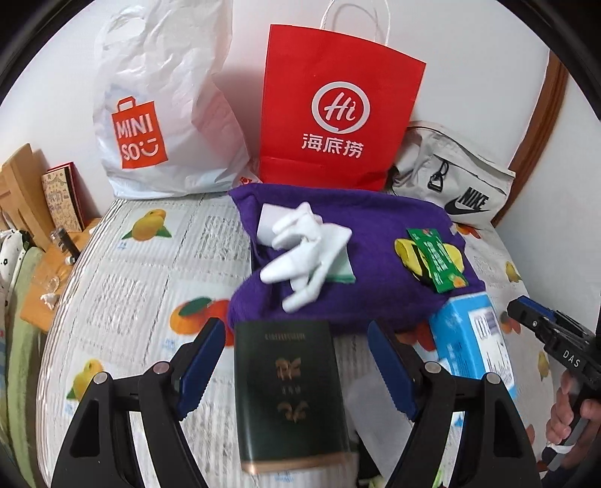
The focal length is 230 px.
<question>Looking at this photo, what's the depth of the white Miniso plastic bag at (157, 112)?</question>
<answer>The white Miniso plastic bag at (157, 112) sits about 7.6 inches away.</answer>
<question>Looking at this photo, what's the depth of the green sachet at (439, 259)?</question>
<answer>The green sachet at (439, 259) sits about 11.4 inches away.</answer>
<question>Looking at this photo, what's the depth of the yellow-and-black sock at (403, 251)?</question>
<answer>The yellow-and-black sock at (403, 251) sits about 11.9 inches away.</answer>
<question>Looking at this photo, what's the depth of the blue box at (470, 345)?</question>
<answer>The blue box at (470, 345) sits about 7.3 inches away.</answer>
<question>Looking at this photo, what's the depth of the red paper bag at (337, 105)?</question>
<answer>The red paper bag at (337, 105) sits about 10.8 inches away.</answer>
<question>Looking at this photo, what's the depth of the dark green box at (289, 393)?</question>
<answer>The dark green box at (289, 393) sits about 5.6 inches away.</answer>
